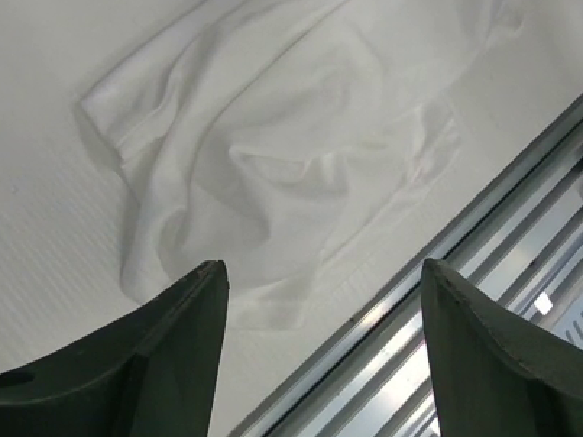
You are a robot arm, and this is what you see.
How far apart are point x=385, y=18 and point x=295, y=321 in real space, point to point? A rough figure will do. Roughly 19 cm in a straight line.
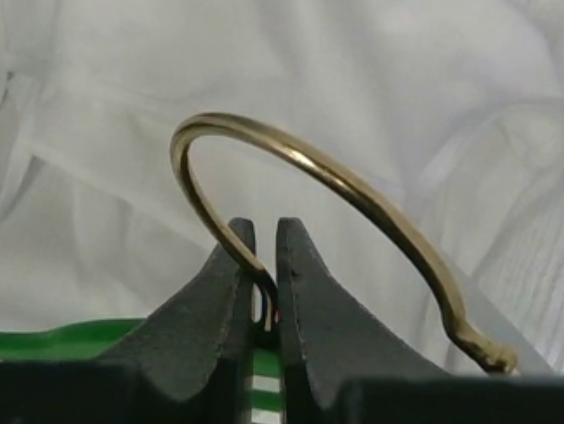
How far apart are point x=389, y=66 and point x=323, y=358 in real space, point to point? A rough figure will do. Roughly 22 cm in a straight line.
